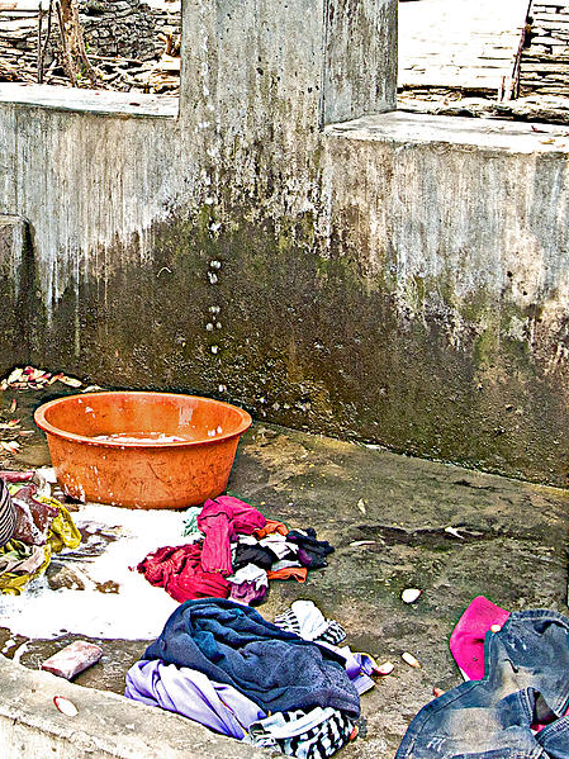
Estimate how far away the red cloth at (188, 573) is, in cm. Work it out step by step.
Edges: (135, 567), (229, 593)
Actual size ≈ 32.3 cm
Size in the image = √((229 - 135)² + (593 - 567)²) = 98 px
Focal length ≈ 1170 px
Depth = focal length × actual size / size in the image = 1170 × 32.3 / 98 = 385.6 cm
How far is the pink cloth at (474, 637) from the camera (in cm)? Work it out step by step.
Edges: (492, 602), (462, 674)
Actual size ≈ 24.1 cm
Size in the image = √((492 - 462)² + (674 - 602)²) = 78 px
Depth = focal length × actual size / size in the image = 1170 × 24.1 / 78 = 361.5 cm
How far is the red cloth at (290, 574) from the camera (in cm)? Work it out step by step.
Edges: (267, 572), (307, 575)
Actual size ≈ 13.7 cm
Size in the image = √((307 - 267)² + (575 - 572)²) = 40 px
Depth = focal length × actual size / size in the image = 1170 × 13.7 / 40 = 400.7 cm
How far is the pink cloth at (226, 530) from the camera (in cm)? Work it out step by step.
Edges: (225, 495), (225, 576)
Actual size ≈ 28.9 cm
Size in the image = 576 - 495 = 81 px
Depth = focal length × actual size / size in the image = 1170 × 28.9 / 81 = 417.4 cm
